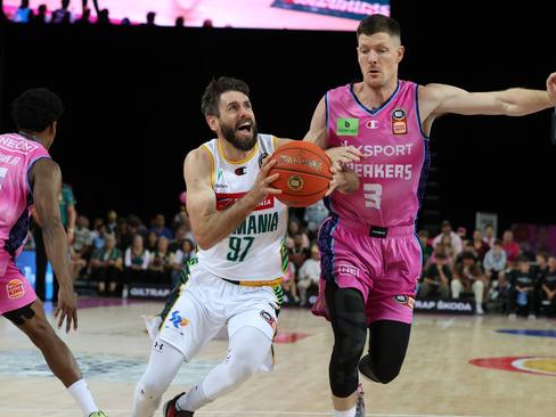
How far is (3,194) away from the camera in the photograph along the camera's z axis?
5567 millimetres

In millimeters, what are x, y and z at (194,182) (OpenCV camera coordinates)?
(-440, -135, 5353)

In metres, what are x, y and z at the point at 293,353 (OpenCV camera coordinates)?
(0.16, 1.50, 10.47)

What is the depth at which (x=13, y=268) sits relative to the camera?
5.59 meters

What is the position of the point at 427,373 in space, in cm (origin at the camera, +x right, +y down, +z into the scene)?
(135, 148, 914)

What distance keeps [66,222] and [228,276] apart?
36.0ft

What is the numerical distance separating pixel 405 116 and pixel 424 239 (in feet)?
41.3

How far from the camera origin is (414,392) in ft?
25.9

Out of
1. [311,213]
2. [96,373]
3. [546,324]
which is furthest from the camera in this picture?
[311,213]

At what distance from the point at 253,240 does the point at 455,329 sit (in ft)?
30.2

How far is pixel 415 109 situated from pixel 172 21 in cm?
1709

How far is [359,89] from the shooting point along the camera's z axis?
581cm

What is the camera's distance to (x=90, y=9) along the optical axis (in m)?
22.2

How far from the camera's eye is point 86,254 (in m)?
19.5

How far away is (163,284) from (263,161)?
45.4 feet

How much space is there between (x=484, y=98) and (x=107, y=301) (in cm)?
1363

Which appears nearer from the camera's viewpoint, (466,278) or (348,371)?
(348,371)

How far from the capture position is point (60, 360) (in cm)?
548

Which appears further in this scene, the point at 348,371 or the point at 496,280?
the point at 496,280

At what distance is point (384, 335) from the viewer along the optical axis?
18.7 feet

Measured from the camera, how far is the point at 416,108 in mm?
5667

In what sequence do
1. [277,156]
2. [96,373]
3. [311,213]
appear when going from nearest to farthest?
1. [277,156]
2. [96,373]
3. [311,213]
